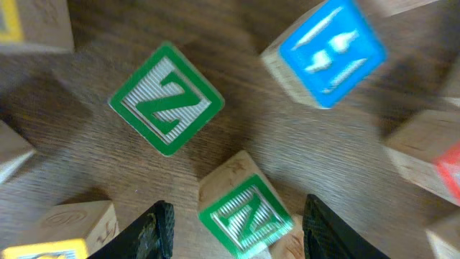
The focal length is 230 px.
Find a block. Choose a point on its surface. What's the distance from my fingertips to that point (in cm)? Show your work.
Where the fingertips would meet: pixel (228, 212), depth: about 9.5 cm
Block: pixel (167, 101), depth: about 8.3 cm
Forward = object depth - fingertip depth = 8.3 - 9.5 = -1.2 cm
Right of the fingertips: about -2.2 cm
Down from the fingertips: about -4.4 cm
Distance = sqrt(forward^2 + right^2 + down^2) = sqrt((-1.2)^2 + (-2.2)^2 + (-4.4)^2) = 5.1 cm
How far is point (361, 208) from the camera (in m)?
0.136
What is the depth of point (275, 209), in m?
0.092
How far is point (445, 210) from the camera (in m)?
0.142
